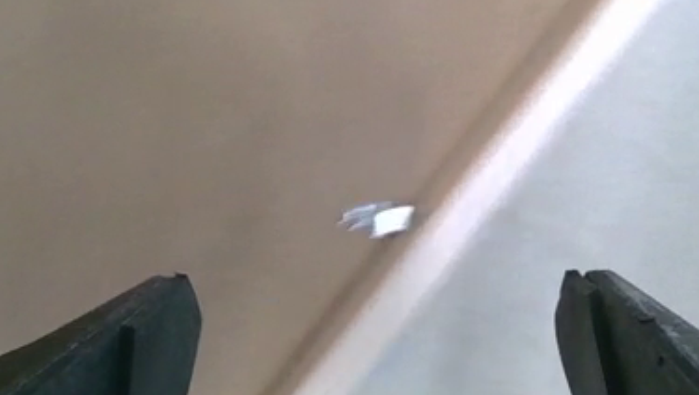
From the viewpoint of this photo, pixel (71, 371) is 10cm away.
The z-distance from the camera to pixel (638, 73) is 26cm.
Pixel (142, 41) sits 20cm from the camera.
